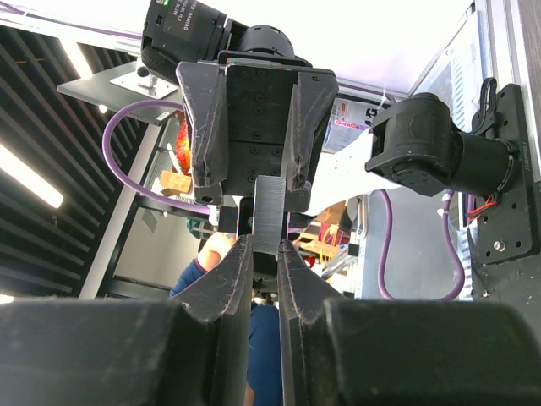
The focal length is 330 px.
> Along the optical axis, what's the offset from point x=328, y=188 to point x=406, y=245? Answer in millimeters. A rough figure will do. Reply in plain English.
Point x=406, y=245 sits 116 millimetres further back.
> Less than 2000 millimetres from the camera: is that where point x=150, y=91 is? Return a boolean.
True
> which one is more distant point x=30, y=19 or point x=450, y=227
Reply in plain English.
I think point x=30, y=19.
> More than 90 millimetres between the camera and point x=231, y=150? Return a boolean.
True
